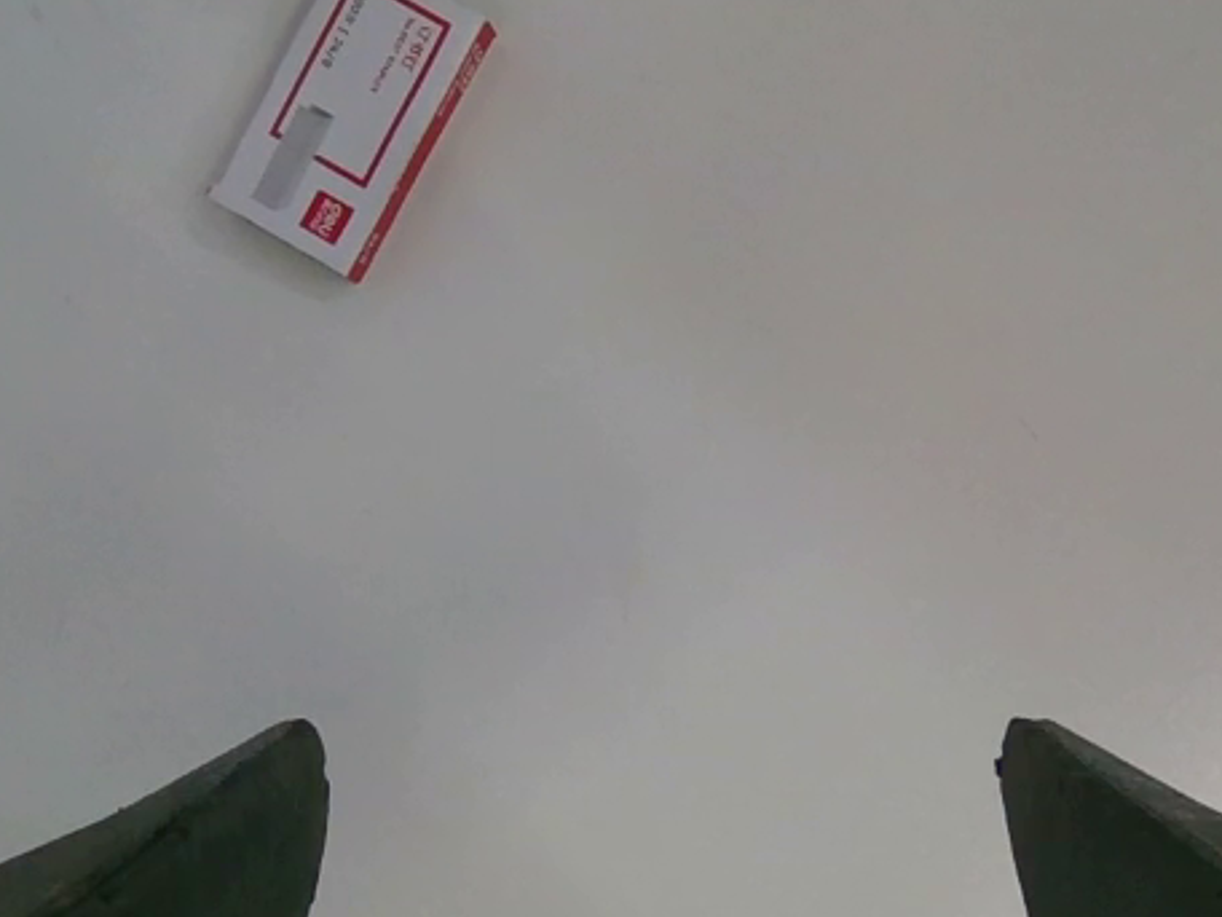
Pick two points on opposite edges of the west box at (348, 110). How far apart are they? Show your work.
Real size ≈ 4.1 cm
Endpoints: (274, 70), (429, 155)
Size in the image = √((429 − 274)² + (155 − 70)²) = 177 px
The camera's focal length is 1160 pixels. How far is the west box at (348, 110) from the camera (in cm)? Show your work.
Depth = focal length × real size ÷ size in the image = 1160 × 4.1 ÷ 177 = 26.9 cm
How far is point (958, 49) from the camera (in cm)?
26.6
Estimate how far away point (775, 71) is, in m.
0.270
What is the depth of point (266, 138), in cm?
27.1
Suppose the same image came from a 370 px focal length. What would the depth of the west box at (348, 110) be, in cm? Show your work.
Depth = focal length × real size ÷ size in the image = 370 × 4.1 ÷ 177 = 8.6 cm
